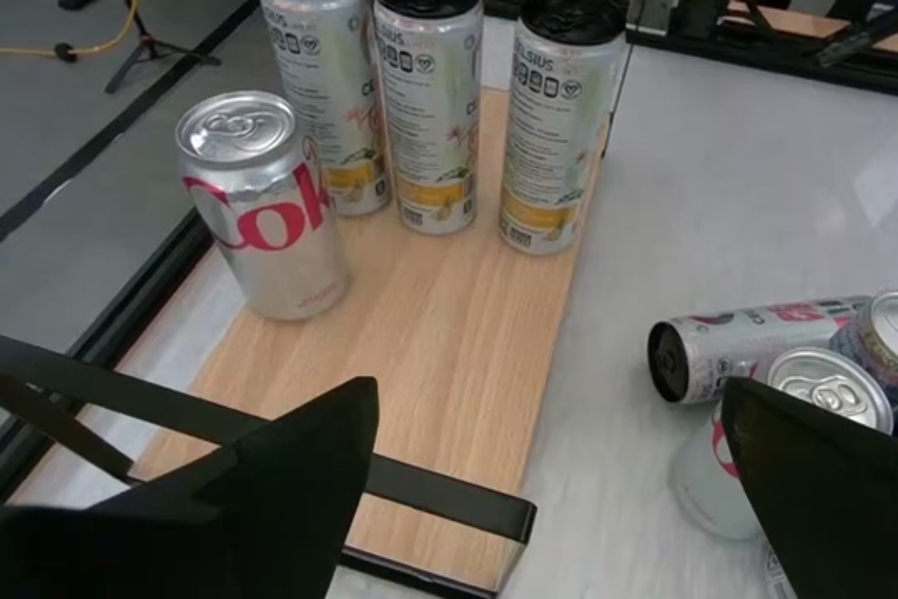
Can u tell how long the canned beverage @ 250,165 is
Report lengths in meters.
0.127

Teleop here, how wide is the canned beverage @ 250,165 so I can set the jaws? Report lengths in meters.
0.061

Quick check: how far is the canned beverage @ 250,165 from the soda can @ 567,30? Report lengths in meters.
0.163

